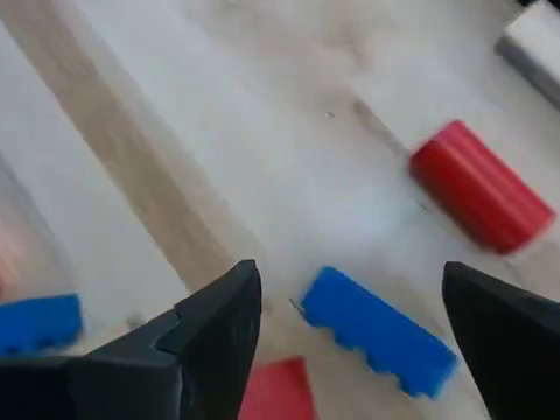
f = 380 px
the red block at (496, 208) how wide
Round it.
Approx. 3cm.
Let me know the length of the red block at (496, 208). Round it.
Approx. 6cm.
What's the straight distance from the blue block at (16, 328) over to the red block at (496, 208)? Round it.
Approx. 24cm.
